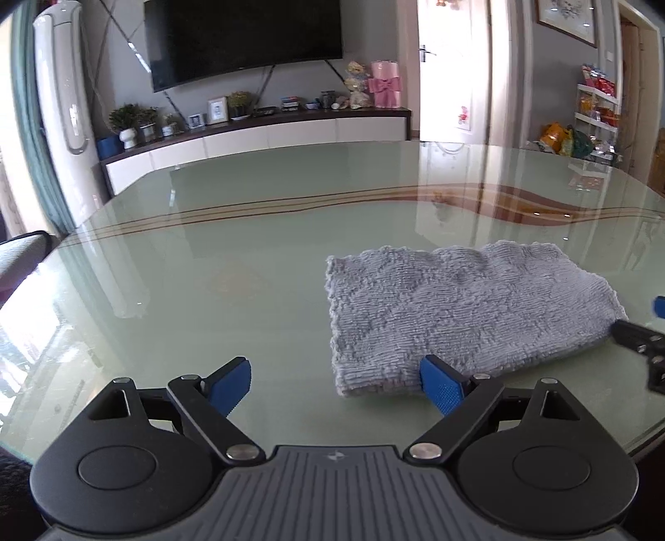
The camera depth at the spot at pixel 382,221 is 311 mm.
The estimated depth of the spot at pixel 189,341 from the camera is 193 mm.
Measured from the camera, the spot at pixel 410,279 is 209 mm away.
The camera sees the spot at pixel 402,283 at a depth of 207 mm.
